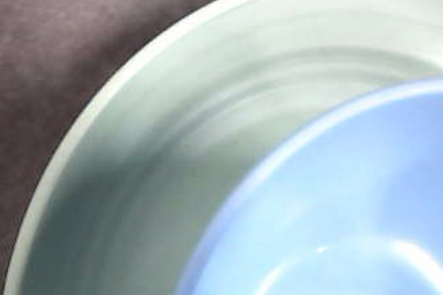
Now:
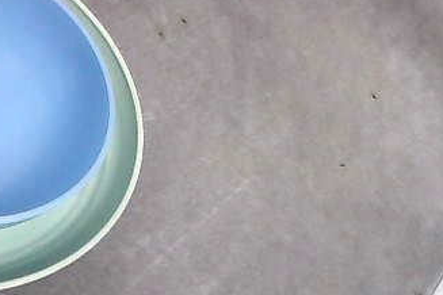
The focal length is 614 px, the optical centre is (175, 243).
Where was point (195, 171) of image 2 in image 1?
out of view
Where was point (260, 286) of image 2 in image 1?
out of view
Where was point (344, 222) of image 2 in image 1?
out of view
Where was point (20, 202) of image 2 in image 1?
out of view
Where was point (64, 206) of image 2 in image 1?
out of view
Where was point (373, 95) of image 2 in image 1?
out of view
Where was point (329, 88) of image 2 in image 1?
out of view
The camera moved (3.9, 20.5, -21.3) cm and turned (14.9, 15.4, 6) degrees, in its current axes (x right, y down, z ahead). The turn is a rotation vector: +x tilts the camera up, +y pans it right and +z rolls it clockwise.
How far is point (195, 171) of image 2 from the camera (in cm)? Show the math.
In image 1: out of view, so can't triangulate
Estimated depth ≈ 38.3 cm
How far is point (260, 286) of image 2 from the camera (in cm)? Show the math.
In image 1: out of view, so can't triangulate
Estimated depth ≈ 37.4 cm
